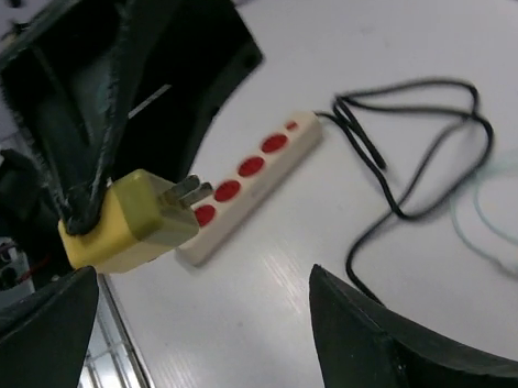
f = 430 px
Q: Swinging the camera to the right, is the yellow plug lost from view later or earlier than the middle of the current shot?
A: Earlier.
Q: The yellow plug would end up on which side, right or left, if the picture were turned through 360°?
A: Left.
